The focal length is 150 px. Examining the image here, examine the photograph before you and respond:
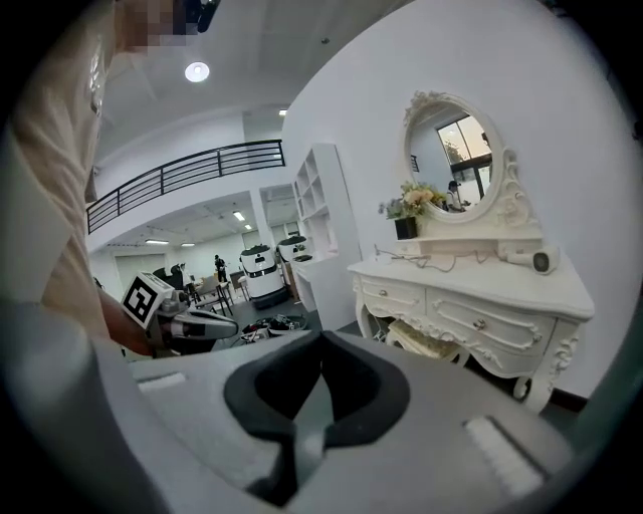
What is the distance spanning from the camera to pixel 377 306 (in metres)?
0.774

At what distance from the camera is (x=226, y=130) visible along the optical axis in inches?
115.90

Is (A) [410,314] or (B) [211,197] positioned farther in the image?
(B) [211,197]

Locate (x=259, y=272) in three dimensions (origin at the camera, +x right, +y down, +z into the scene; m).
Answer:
(-1.141, 0.309, 2.640)

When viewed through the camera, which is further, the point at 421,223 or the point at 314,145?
the point at 314,145

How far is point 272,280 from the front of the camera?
2.768m

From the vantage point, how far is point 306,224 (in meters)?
2.329

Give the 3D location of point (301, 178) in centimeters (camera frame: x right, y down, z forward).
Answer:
(-29.5, -111.5, 203.5)

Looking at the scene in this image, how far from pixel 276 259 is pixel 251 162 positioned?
2.494m

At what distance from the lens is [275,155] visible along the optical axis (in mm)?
3322

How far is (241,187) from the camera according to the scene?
309.4cm

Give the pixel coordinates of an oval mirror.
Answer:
[457, 152]

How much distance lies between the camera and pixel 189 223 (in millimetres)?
3843

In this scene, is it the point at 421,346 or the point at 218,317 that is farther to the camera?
the point at 421,346

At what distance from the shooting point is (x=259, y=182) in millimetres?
3208

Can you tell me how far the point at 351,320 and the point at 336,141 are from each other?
6.818 ft

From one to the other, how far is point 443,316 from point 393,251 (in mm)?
720

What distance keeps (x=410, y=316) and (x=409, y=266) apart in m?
0.231
